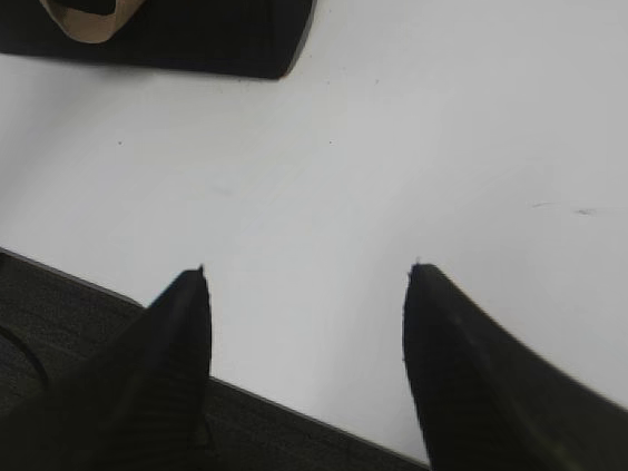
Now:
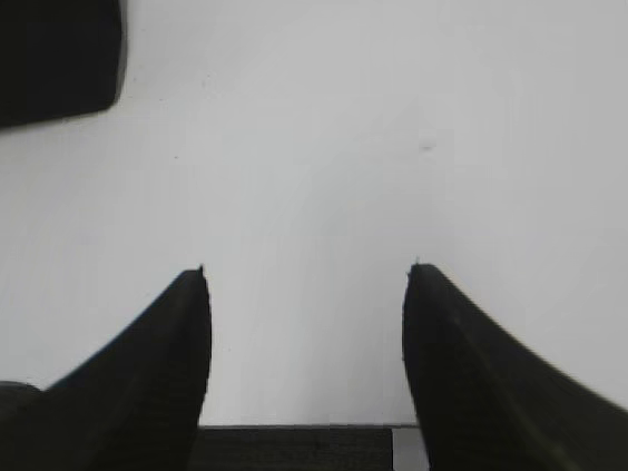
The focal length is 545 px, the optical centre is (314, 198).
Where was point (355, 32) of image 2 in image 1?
[543, 66]
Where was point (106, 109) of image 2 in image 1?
[276, 79]
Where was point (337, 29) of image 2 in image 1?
[524, 58]
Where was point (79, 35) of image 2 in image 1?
[278, 3]
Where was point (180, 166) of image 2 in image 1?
[329, 151]
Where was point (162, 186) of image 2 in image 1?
[306, 165]
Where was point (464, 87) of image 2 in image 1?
out of view
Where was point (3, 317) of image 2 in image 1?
[137, 241]
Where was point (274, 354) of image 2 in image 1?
[369, 363]
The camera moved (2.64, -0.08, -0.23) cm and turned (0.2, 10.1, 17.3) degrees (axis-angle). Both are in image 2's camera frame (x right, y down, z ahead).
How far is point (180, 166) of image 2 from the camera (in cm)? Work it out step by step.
Match in image 1: (329, 151)
Lens distortion: small
With the camera's turn undone = (329, 151) rotated by (-0.2, -10.1, -17.3) degrees = (219, 164)
Disparity in x = 219 - 180 = 39 px
Pixels from centre = 219 - 314 = -95 px
Depth = (focal length * move right - pixels from centre * move ahead) / disparity = (545 * 2.64 - (-95) * (-0.23)) / 39 = (1438.8 - 21.85) / 39 = 1416.95 / 39 = 36.3 cm
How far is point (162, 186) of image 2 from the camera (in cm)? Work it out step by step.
Match in image 1: (306, 165)
Lens distortion: small
With the camera's turn undone = (306, 165) rotated by (-0.2, -10.1, -17.3) degrees = (201, 185)
Disparity in x = 201 - 162 = 39 px
Pixels from centre = 201 - 314 = -113 px
Depth = (focal length * move right - pixels from centre * move ahead) / disparity = (545 * 2.64 - (-113) * (-0.23)) / 39 = (1438.8 - 25.99) / 39 = 1412.81 / 39 = 36.2 cm
